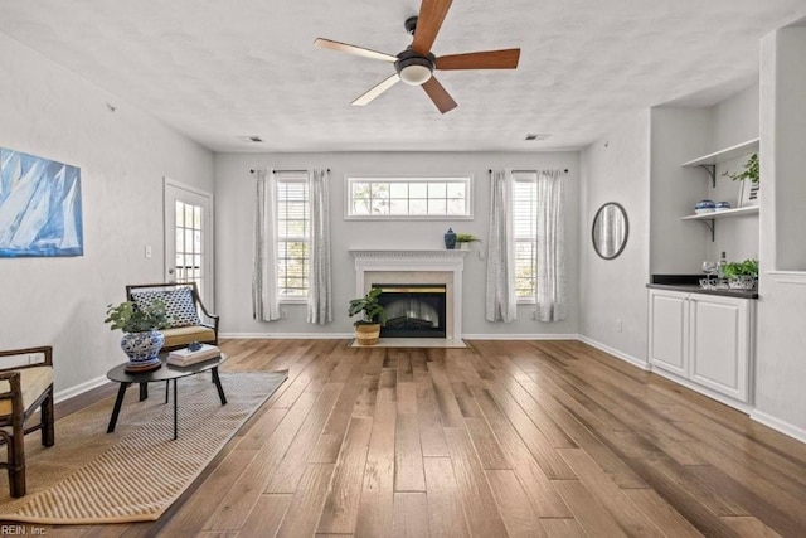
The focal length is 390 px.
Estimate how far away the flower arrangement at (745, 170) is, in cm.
330.3
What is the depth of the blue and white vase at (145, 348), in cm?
254.5
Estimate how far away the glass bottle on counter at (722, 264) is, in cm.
342.4
